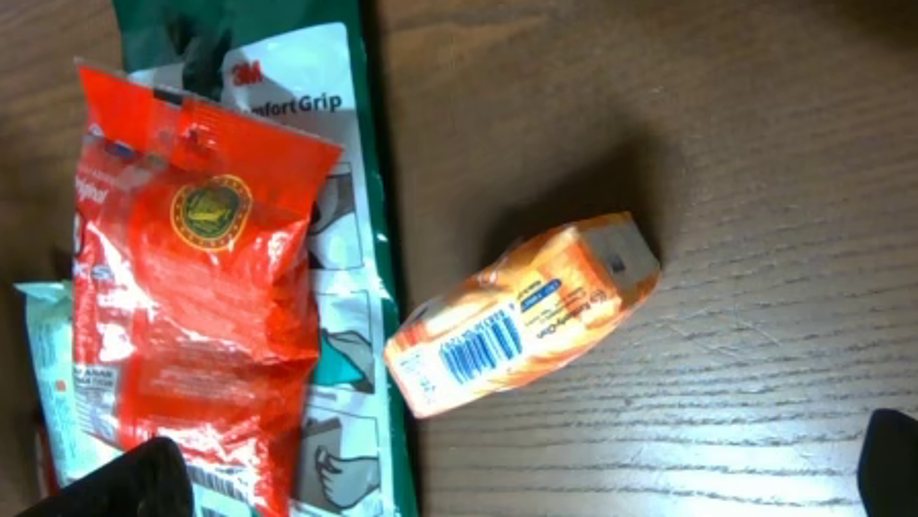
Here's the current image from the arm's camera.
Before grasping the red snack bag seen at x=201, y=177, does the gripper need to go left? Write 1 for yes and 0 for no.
1
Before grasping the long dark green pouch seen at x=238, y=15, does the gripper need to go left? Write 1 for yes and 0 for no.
1
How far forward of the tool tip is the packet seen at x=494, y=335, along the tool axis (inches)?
3.1 inches
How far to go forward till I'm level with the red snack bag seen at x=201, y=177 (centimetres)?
14.0 centimetres
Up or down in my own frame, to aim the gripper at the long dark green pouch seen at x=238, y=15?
up
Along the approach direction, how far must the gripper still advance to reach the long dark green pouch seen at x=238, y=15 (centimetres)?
19.4 centimetres
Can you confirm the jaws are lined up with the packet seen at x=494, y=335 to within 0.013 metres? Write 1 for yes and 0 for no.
0
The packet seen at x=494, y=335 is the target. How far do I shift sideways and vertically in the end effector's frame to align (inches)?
left: 0.2 inches / down: 1.0 inches
